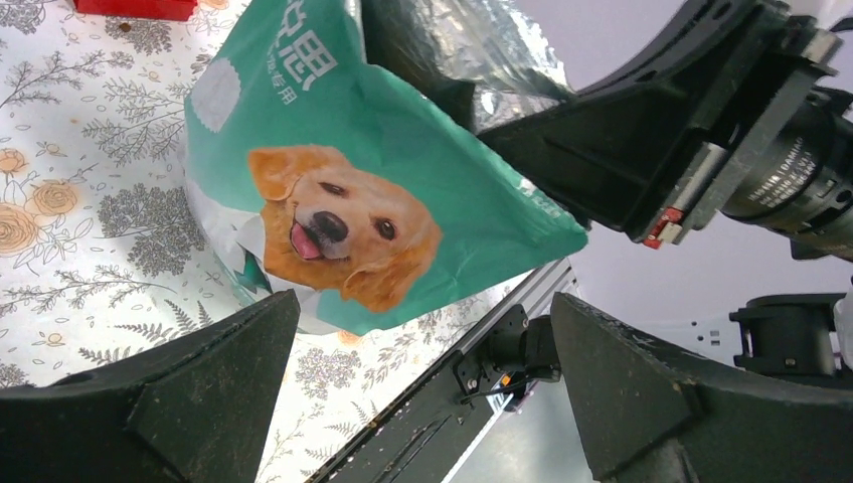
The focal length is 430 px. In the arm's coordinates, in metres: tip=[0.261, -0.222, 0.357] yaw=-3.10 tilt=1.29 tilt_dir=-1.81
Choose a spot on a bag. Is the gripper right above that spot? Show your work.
Bag: at (362, 210)
Where the gripper would land: (166, 349)
Gap right in the image ≈ 0.012 m
Gap up in the image ≈ 0.054 m
Image right, in the arm's axes = (cos(yaw), sin(yaw)) = (cos(-3.10), sin(-3.10)) = (-0.999, -0.042)
Image up, in the arm's axes = (-sin(yaw), cos(yaw)) = (0.042, -0.999)
Move = gap right × image right + gap up × image up = 0.012 × (-0.999, -0.042) + 0.054 × (0.042, -0.999) = (-0.010, -0.054) m
New position = tip + move = (0.261, -0.222) + (-0.010, -0.054) = (0.251, -0.276) m
Length of the move = √((-0.010)² + (-0.054)²) = 0.055 m
Lined up (within 0.02 m)? 0.055 ≥ 0.02, so no
